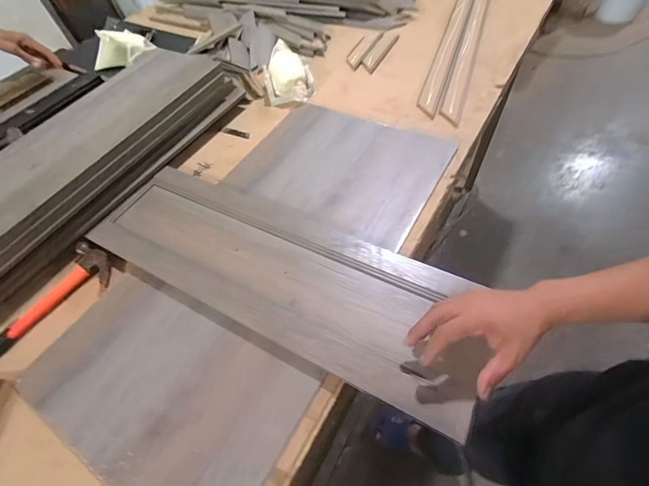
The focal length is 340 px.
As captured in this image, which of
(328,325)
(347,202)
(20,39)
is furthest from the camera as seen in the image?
(20,39)

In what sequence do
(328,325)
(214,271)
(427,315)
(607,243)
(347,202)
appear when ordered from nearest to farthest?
(427,315)
(328,325)
(214,271)
(347,202)
(607,243)

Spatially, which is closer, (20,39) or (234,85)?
(234,85)

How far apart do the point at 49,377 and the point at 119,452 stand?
15.3 centimetres

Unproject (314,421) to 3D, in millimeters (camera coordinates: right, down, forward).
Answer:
(-12, 217, 411)

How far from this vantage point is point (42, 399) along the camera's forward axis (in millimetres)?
438

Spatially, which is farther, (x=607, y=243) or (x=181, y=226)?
(x=607, y=243)

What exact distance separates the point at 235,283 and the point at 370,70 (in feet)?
2.123

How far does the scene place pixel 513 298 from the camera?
0.372 m

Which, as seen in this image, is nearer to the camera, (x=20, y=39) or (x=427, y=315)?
(x=427, y=315)

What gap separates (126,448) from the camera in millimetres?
403

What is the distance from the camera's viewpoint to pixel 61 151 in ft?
1.902

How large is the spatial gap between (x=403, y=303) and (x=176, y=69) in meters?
0.659

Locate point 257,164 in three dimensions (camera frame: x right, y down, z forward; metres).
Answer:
(-0.133, -0.158, 0.676)

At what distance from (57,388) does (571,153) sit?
7.114 ft

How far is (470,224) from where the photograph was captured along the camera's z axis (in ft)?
4.930

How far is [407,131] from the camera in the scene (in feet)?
2.263

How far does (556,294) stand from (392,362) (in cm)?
19.7

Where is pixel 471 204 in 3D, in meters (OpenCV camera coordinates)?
(0.697, -0.182, 1.598)

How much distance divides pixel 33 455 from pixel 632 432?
2.147 feet

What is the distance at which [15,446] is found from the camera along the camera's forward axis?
1.399 ft

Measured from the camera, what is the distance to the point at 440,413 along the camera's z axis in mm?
378

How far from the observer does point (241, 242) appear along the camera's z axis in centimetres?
55.6
